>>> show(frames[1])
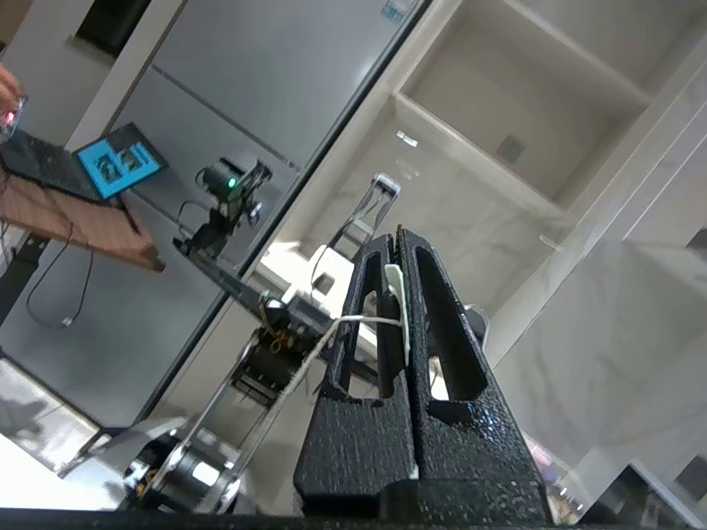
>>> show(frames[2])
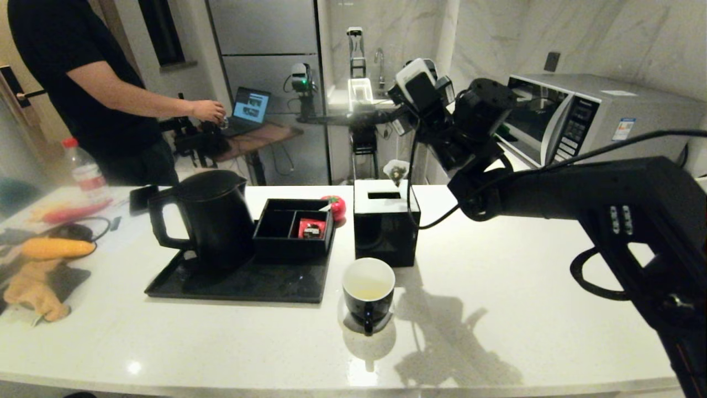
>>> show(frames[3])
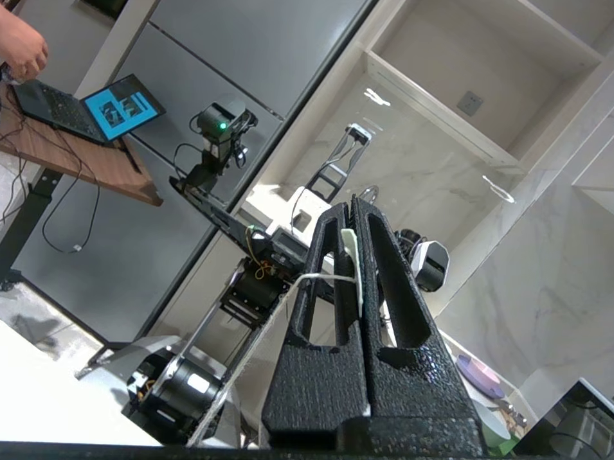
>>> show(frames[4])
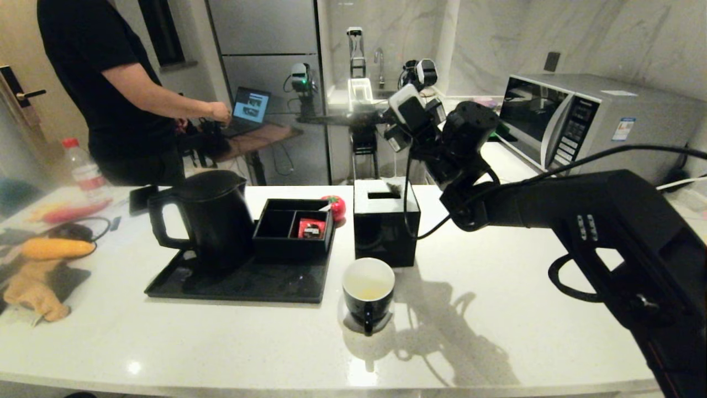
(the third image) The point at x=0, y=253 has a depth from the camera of 1.29 metres.
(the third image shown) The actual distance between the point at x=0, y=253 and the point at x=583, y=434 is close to 1.56 metres.
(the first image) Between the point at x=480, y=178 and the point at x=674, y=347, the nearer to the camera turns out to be the point at x=674, y=347.
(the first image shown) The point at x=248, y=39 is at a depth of 1.54 metres.
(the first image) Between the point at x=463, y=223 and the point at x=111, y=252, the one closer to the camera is the point at x=111, y=252.
